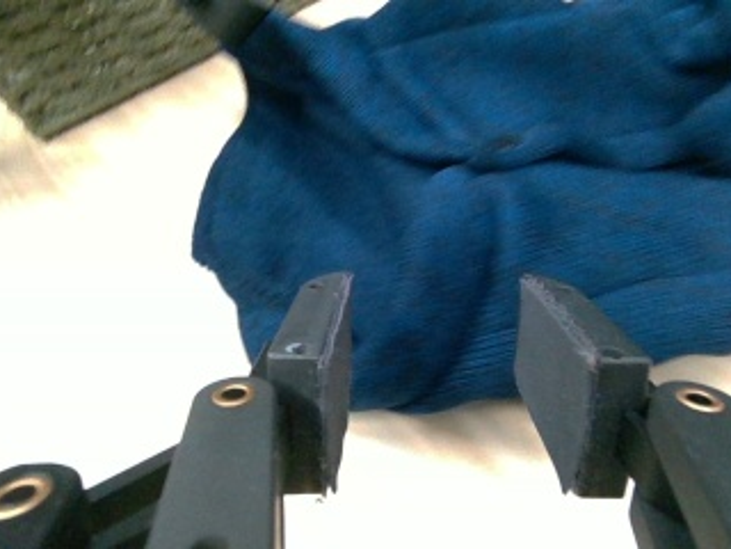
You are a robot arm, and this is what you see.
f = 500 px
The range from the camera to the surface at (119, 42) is 0.301 meters.
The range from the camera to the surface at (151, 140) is 0.284 meters.
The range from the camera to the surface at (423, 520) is 0.142 meters.
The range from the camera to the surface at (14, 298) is 0.229 meters.
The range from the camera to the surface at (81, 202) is 0.263 meters.
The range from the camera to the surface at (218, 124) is 0.280 meters.
